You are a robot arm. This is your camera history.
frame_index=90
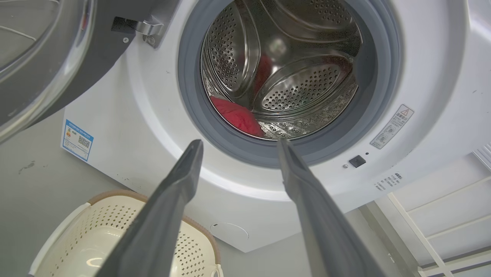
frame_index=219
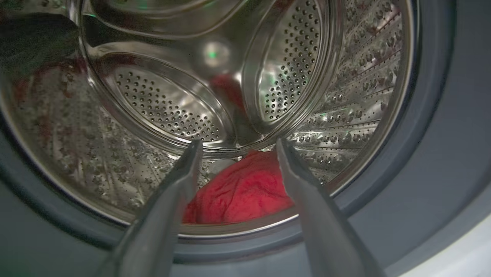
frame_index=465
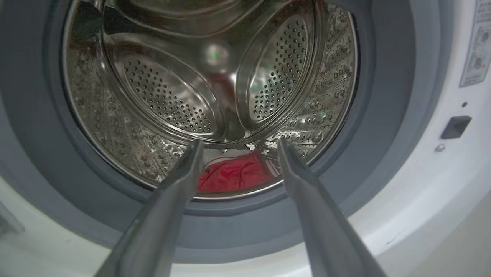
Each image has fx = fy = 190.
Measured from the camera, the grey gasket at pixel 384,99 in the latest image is 7 in away.
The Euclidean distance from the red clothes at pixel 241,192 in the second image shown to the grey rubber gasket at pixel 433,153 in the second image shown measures 9 in.
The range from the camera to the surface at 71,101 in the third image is 8 in.
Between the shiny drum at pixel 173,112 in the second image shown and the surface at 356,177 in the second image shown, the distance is 16 in.
